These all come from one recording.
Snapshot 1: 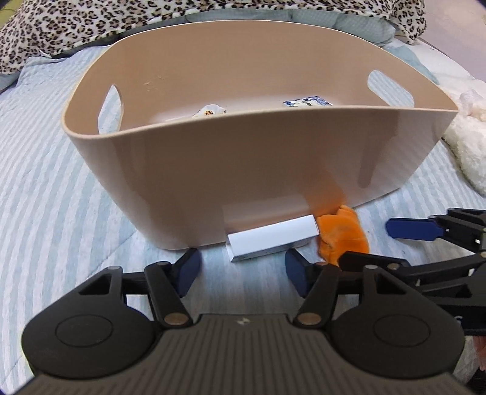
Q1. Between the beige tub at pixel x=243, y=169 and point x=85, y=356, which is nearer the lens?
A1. point x=85, y=356

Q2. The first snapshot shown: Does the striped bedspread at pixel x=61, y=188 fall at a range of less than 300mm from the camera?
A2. yep

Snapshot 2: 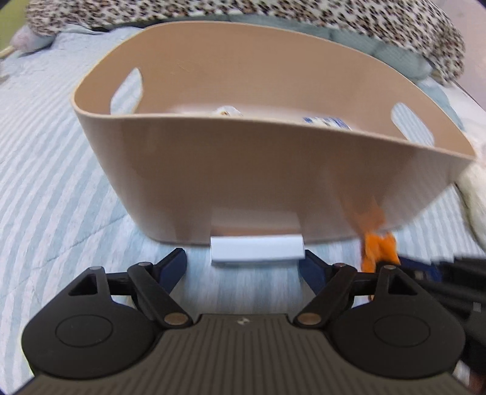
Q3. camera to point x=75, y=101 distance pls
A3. 71mm

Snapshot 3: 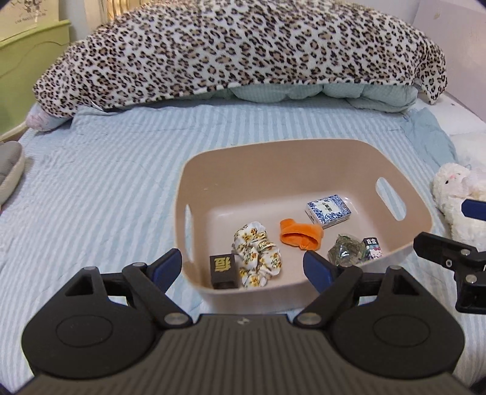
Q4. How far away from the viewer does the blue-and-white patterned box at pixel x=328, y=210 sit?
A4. 343mm

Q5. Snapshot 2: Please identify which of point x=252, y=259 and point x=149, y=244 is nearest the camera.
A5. point x=252, y=259

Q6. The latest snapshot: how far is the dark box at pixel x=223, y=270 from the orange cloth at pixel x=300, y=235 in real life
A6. 124mm

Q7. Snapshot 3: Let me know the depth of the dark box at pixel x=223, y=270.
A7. 269mm

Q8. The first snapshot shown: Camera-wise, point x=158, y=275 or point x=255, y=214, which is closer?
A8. point x=158, y=275

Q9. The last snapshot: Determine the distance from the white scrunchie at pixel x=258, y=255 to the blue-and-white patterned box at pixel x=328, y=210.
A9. 140mm

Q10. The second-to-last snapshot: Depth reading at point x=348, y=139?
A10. 75mm

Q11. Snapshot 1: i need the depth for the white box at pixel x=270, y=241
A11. 135mm

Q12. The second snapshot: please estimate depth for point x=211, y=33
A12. 192mm

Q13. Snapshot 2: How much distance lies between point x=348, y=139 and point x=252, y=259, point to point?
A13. 85mm

